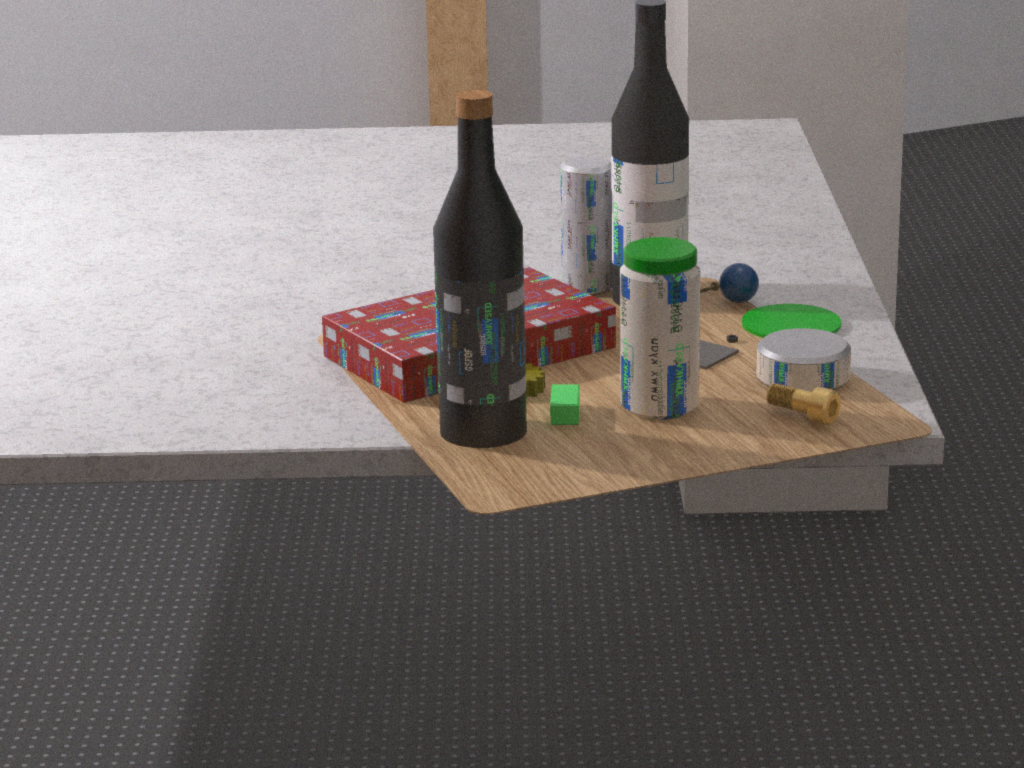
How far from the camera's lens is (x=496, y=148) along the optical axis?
2.880 m

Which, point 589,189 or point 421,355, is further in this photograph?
point 589,189

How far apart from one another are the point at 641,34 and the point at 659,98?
0.063m

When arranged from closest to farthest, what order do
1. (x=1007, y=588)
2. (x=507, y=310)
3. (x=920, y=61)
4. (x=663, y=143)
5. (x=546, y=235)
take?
(x=507, y=310)
(x=663, y=143)
(x=546, y=235)
(x=1007, y=588)
(x=920, y=61)

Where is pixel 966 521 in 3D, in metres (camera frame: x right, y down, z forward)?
(0.677, 0.205, 3.484)

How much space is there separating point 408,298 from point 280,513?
1.372 meters

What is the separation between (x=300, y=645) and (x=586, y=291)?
99.0 cm

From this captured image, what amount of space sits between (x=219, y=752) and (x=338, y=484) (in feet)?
2.678

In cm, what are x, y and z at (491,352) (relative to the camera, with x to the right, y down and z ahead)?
(-1.7, -2.7, 197.4)

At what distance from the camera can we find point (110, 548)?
11.344 feet

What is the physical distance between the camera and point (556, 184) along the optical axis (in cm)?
273.2

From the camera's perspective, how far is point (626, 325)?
6.677 ft

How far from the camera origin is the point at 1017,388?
397.1cm

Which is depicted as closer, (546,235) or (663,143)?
(663,143)

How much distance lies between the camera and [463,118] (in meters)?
1.925

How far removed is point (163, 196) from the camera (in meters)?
2.720

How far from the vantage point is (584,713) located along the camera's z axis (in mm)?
2975
